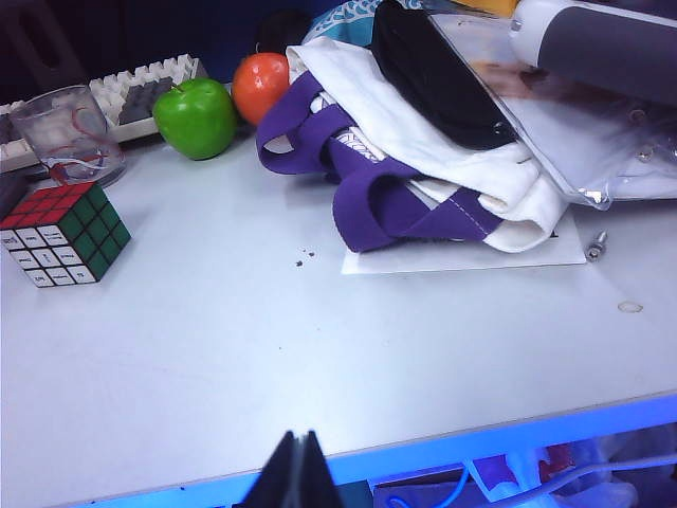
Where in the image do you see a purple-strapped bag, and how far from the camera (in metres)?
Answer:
(423, 159), 0.31 m
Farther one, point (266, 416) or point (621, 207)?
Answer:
point (621, 207)
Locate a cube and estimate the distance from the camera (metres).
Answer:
(67, 232), 0.34 m
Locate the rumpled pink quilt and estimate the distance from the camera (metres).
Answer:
not visible
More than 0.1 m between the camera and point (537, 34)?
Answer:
yes
